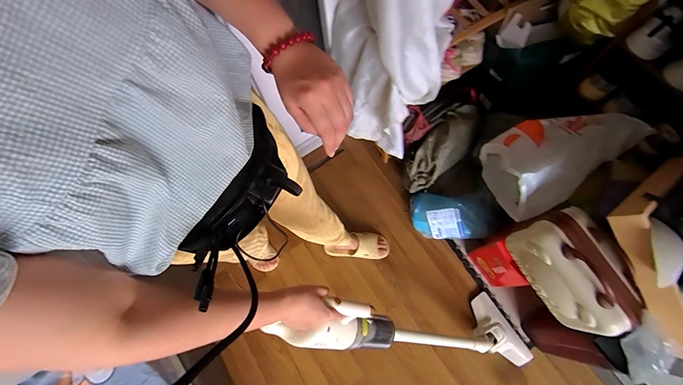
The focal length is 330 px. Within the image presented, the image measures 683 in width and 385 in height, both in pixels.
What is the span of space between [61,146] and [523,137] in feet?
3.548

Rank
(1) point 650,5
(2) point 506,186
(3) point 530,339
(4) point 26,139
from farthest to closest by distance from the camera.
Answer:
(3) point 530,339 > (2) point 506,186 > (1) point 650,5 > (4) point 26,139

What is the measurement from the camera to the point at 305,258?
1314 mm

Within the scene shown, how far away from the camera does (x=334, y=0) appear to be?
849mm

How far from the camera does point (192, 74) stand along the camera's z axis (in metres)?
0.283

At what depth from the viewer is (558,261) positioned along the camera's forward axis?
79.3 cm

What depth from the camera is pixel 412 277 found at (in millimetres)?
1291

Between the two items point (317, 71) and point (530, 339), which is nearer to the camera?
point (317, 71)

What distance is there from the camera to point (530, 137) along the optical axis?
0.982 m

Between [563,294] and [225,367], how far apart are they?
1.076 meters

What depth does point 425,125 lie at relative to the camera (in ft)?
3.823

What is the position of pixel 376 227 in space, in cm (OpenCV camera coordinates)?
(14.6, 14.4, 135.4)

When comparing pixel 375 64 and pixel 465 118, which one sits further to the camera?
pixel 465 118

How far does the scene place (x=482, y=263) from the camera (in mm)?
1212

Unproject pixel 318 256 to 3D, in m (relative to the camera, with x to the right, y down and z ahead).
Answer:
(-0.092, 0.257, 1.318)

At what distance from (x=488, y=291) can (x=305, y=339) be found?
0.898 m

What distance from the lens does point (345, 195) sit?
1.397m

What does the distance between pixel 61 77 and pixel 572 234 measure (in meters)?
0.969

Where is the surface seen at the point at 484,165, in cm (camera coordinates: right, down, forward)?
(49.2, -9.4, 111.7)

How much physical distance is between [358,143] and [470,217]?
57.5cm

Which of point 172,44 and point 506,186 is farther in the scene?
point 506,186

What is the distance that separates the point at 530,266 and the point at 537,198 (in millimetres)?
207

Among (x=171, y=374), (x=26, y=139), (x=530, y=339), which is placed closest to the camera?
(x=26, y=139)
